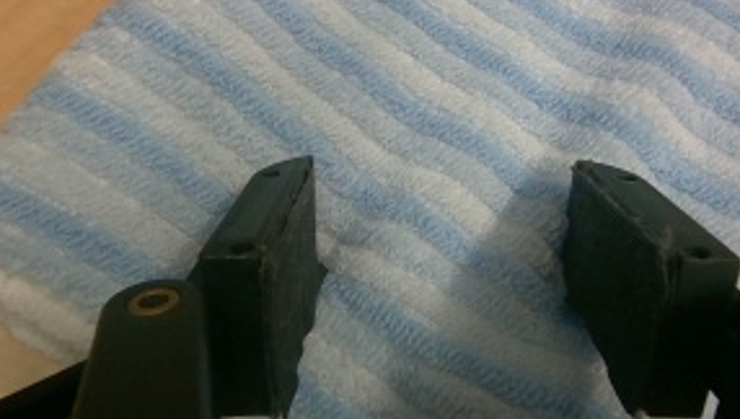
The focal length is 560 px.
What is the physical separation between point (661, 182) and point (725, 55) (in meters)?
0.040

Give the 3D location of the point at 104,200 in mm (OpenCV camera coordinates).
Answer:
(-43, -2, 93)

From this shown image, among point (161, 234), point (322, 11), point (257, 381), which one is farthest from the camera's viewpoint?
point (322, 11)

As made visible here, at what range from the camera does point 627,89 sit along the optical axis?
11.2 centimetres

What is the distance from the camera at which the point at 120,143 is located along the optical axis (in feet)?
0.316

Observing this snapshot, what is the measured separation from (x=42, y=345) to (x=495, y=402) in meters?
0.072

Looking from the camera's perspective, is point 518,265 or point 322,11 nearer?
point 518,265

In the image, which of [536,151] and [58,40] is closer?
[536,151]

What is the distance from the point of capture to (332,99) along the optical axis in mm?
110

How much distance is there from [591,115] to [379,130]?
0.139 ft

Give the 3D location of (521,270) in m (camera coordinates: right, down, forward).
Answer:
(0.026, 0.010, 0.095)

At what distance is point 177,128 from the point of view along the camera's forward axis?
0.099m

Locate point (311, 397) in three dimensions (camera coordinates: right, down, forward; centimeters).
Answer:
(-0.9, 2.9, 8.8)

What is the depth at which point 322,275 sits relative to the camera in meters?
0.094

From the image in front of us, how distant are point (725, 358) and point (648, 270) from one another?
14 mm

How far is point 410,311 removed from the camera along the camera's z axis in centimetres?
9.1

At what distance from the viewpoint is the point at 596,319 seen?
0.280ft

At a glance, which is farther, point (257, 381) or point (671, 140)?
point (671, 140)

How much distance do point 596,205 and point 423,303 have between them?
0.103 feet

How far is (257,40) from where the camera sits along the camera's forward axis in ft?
0.357

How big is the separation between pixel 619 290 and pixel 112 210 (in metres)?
0.080

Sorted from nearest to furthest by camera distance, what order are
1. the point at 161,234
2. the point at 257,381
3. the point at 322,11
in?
the point at 257,381 → the point at 161,234 → the point at 322,11

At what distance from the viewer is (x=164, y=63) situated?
0.101 metres
